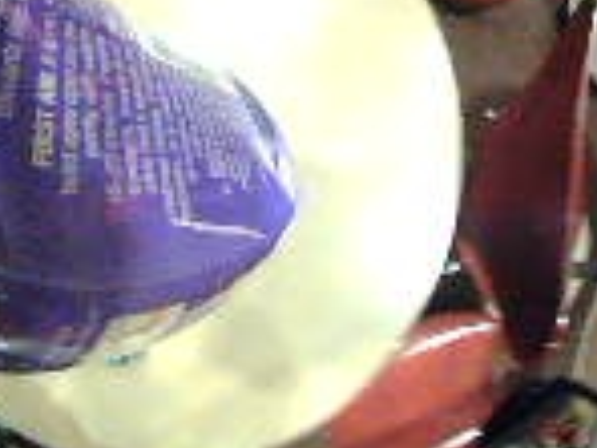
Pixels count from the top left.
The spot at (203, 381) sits 290 mm from the camera.
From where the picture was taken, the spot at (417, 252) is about 288 mm away.
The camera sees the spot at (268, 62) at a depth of 266 mm.
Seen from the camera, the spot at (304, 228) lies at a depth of 282 mm.
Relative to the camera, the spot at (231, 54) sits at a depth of 264 mm.
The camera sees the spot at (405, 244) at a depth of 287 mm.
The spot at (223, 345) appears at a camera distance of 286 mm.
